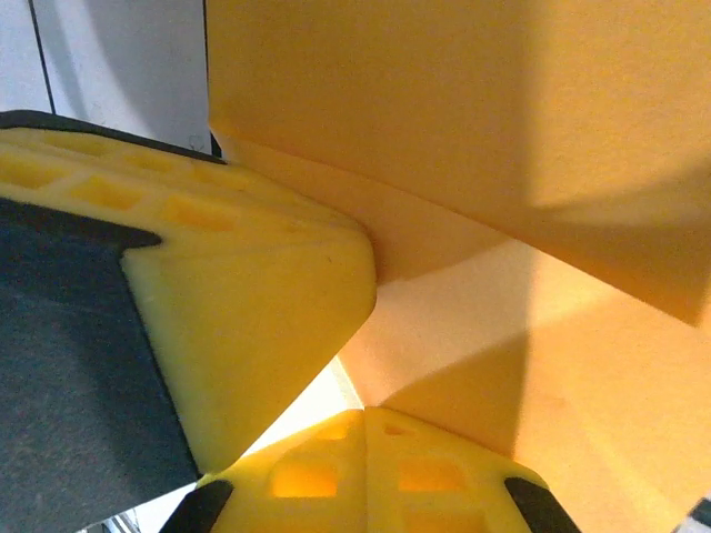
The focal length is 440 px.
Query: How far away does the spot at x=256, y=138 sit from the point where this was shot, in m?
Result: 0.089 m
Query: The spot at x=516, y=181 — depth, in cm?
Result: 5.8 cm
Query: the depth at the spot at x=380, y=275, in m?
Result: 0.078 m
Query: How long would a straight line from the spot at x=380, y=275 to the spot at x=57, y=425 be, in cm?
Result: 5.1 cm
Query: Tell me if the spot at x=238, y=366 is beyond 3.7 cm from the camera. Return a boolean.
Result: true
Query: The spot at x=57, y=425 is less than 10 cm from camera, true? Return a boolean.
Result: true
